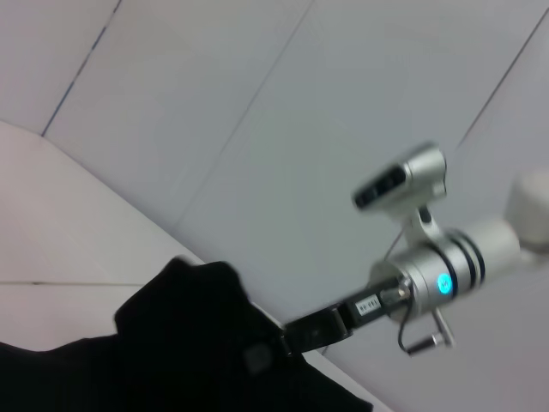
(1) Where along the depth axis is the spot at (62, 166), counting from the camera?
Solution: about 102.9 centimeters
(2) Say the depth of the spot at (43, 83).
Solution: about 110.0 centimeters
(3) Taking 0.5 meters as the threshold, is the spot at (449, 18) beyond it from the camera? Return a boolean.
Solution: true
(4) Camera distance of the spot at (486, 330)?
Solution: about 83.4 centimeters
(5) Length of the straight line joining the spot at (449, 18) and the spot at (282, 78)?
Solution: about 31.1 centimeters
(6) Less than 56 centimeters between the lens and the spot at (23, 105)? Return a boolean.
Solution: false
